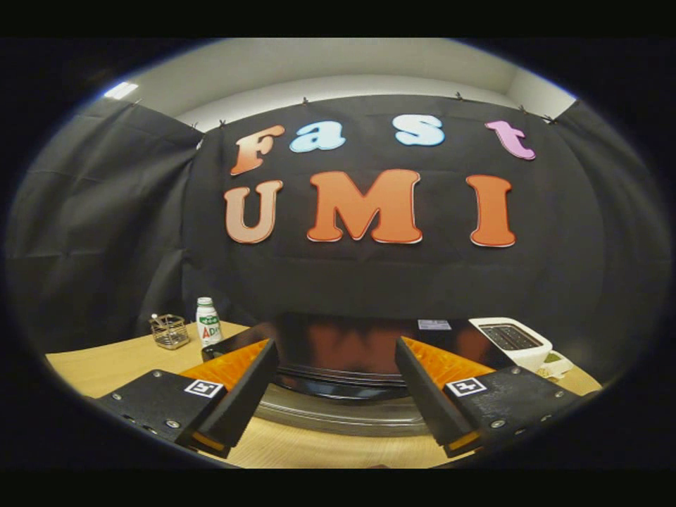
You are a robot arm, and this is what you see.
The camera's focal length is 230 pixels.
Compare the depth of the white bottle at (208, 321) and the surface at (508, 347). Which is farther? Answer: white bottle at (208, 321)
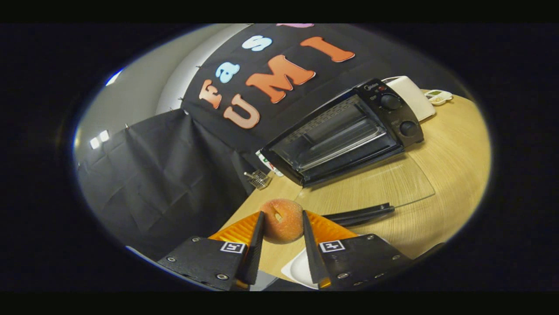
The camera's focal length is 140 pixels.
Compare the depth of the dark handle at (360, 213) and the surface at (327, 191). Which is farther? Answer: surface at (327, 191)
